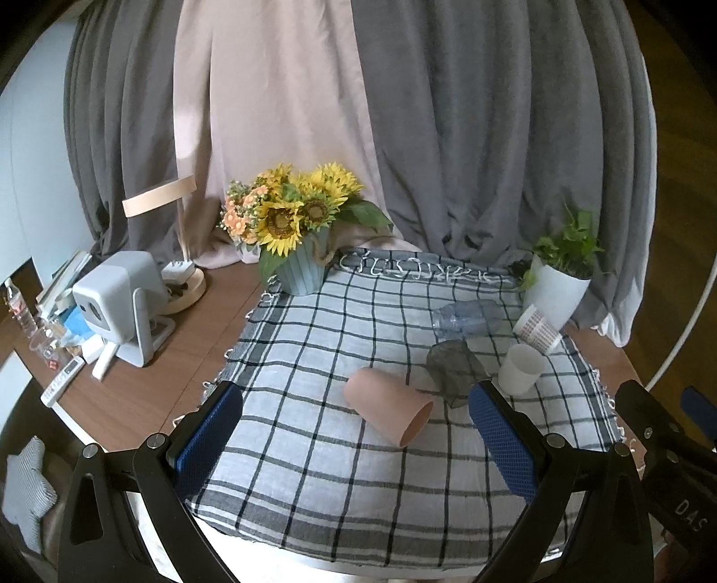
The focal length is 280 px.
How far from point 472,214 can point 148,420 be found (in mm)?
765

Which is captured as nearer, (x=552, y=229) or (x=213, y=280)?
(x=552, y=229)

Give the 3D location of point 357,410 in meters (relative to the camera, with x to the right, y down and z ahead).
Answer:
(0.003, 0.136, 0.338)

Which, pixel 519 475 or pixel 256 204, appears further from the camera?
pixel 256 204

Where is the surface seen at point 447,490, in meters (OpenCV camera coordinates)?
(0.113, 0.229, 0.269)

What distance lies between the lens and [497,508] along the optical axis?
0.237m

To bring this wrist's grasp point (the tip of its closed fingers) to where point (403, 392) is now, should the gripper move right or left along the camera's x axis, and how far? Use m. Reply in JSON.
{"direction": "right", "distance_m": 0.060}

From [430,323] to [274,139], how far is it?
1.714 feet

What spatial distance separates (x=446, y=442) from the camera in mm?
325

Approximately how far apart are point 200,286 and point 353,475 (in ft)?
1.782

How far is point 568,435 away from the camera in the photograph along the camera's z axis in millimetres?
301

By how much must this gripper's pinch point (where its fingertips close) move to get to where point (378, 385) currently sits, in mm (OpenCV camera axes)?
(29, 68, 206)

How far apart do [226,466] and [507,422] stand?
0.349 m

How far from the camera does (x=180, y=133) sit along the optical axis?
1.610 ft

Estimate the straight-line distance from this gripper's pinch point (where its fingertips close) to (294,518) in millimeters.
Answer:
249

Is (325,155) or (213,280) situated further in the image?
(213,280)

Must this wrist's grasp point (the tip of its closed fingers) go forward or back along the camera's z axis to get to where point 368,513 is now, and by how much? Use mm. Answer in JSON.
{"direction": "forward", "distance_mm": 120}

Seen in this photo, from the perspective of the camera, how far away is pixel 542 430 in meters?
0.319

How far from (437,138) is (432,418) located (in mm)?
512

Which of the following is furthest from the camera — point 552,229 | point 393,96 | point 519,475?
point 552,229

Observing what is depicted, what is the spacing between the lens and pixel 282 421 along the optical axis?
0.352 m

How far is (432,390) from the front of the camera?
15.75 inches

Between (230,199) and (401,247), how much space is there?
0.431m

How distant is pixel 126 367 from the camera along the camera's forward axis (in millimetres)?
400

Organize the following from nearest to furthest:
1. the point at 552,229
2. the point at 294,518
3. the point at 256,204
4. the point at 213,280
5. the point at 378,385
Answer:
the point at 294,518 → the point at 378,385 → the point at 256,204 → the point at 552,229 → the point at 213,280

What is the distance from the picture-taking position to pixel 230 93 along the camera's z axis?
43.5 centimetres

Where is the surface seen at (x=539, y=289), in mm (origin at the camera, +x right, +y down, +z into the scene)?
(370, -31, 464)
